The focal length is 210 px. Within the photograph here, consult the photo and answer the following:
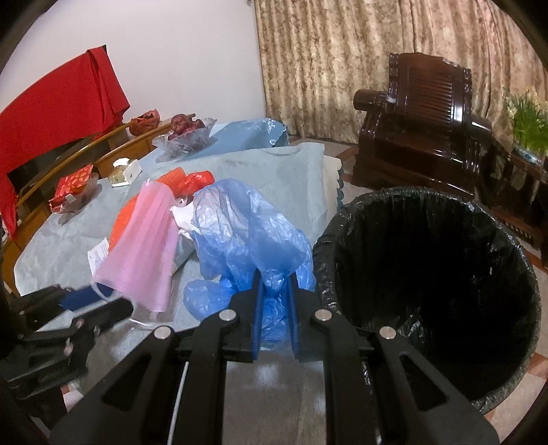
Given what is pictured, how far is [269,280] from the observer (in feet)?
0.359

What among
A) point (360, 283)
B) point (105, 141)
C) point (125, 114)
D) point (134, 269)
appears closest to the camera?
point (134, 269)

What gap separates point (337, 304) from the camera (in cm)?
16.4

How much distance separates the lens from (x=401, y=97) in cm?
116.3

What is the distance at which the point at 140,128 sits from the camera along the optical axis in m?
1.140

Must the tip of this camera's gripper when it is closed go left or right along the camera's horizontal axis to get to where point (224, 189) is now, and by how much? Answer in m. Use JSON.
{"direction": "left", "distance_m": 0.031}

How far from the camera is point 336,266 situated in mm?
202

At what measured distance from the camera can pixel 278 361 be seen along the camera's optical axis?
0.154 meters

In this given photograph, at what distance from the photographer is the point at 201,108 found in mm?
1748

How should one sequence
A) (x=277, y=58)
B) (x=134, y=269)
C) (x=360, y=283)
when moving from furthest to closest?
1. (x=277, y=58)
2. (x=360, y=283)
3. (x=134, y=269)

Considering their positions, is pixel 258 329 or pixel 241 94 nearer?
pixel 258 329

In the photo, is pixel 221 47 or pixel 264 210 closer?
pixel 264 210

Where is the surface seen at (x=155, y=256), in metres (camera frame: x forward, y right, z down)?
(0.199, -0.129, 0.035)

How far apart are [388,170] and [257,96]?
187.2cm

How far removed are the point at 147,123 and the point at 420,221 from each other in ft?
5.208

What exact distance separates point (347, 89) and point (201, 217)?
6.943ft

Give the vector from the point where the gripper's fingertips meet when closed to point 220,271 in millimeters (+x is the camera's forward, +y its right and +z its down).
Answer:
(0, -36, -6)

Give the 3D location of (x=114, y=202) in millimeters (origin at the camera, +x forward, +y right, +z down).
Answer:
(485, -470, -65)

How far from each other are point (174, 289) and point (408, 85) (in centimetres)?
182.7

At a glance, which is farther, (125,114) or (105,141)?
(125,114)

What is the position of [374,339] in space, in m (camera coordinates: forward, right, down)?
(0.063, 0.037, 0.043)

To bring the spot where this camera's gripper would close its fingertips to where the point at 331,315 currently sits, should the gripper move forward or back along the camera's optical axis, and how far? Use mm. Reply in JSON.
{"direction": "back", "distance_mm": 52}

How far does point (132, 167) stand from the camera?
22.89 inches

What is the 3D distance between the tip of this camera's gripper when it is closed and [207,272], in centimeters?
4.7

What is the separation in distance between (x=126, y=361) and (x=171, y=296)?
0.201 m

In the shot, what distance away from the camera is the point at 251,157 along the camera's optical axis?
1.598 feet

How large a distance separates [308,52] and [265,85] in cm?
73.1
